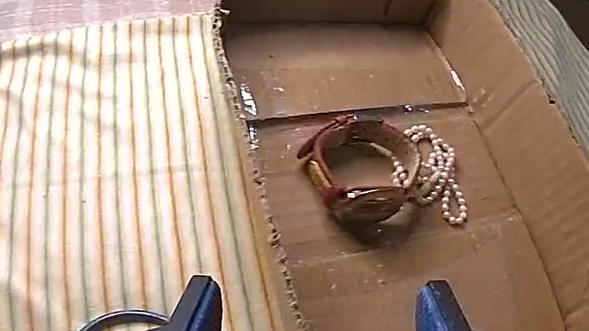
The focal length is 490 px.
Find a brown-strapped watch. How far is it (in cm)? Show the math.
Position in the image: (347, 203)
Edges: (322, 127), (402, 207)
Apparent size = √((402 − 322)² + (207 − 127)²) = 113 px
Actual size ≈ 5.8 cm
Depth = focal length × actual size ÷ apparent size = 490 × 5.8 ÷ 113 = 25.2 cm
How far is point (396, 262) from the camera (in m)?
0.242
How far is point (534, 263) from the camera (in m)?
0.262
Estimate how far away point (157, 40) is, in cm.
28.7
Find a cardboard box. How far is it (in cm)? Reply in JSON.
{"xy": [324, 30], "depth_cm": 31.9}
